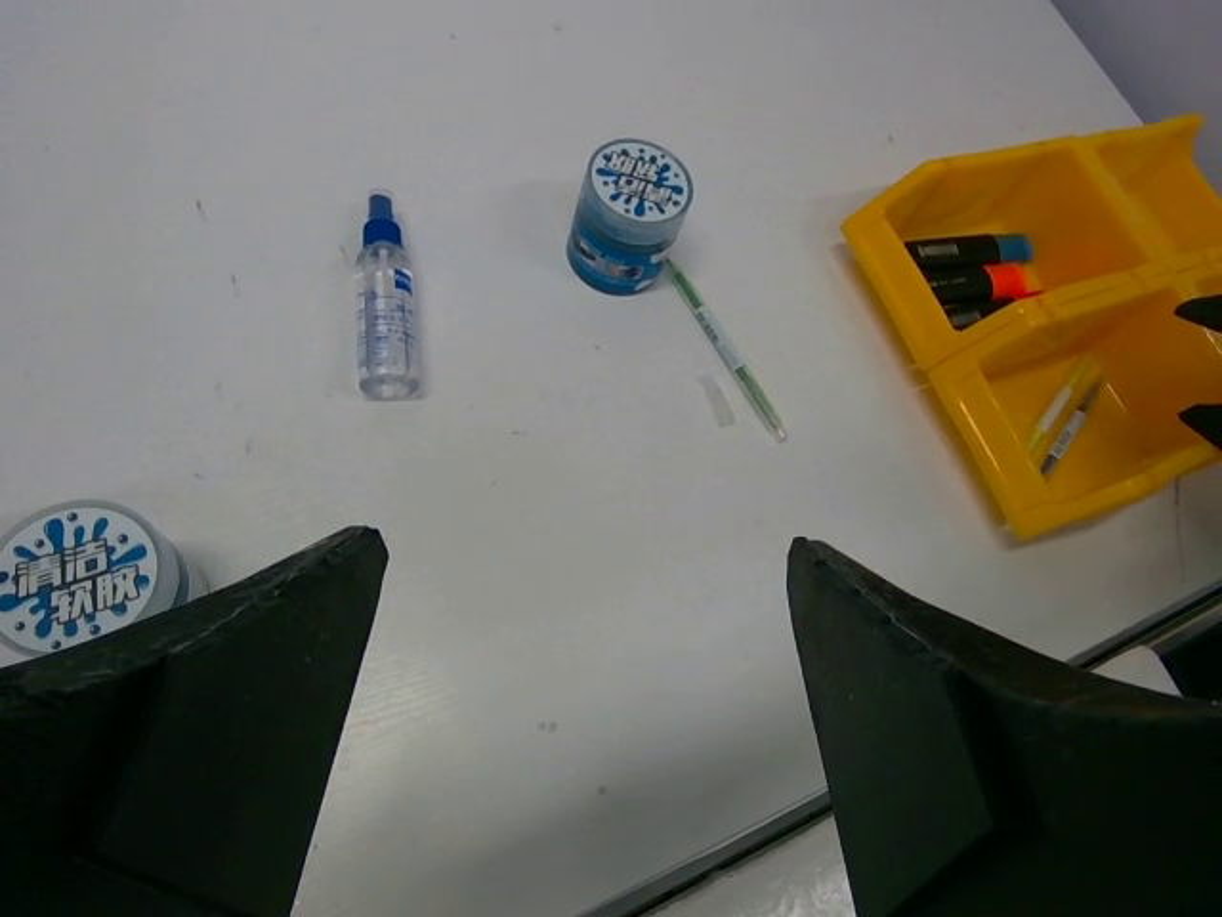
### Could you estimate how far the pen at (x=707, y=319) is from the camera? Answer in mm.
It's about 485 millimeters away.

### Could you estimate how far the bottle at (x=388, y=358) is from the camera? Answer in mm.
It's about 399 millimeters away.

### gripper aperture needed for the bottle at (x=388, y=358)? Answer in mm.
My estimate is 30 millimeters.

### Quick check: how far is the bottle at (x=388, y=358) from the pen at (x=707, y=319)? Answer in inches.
My estimate is 8.0 inches.

